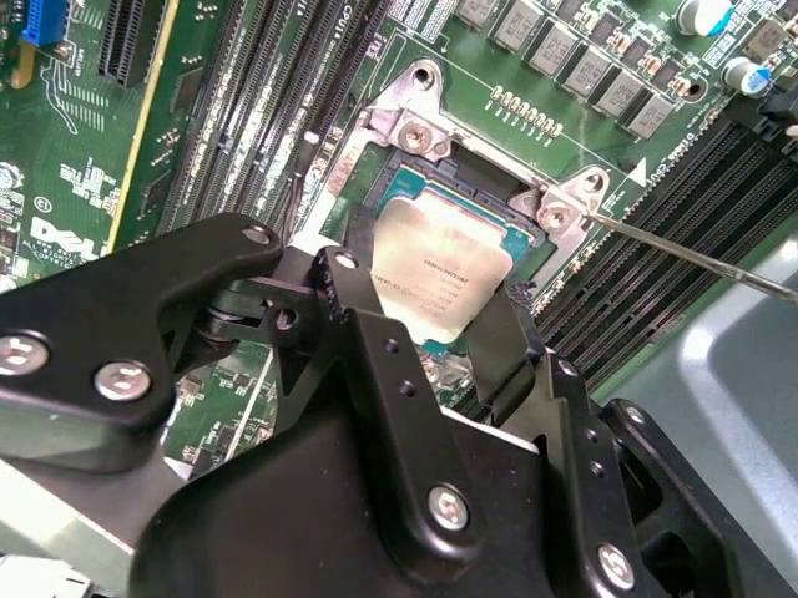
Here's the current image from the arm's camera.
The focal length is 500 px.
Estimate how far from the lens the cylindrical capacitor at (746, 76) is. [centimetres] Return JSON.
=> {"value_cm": 11.6}
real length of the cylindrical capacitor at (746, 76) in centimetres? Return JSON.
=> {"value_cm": 1.1}
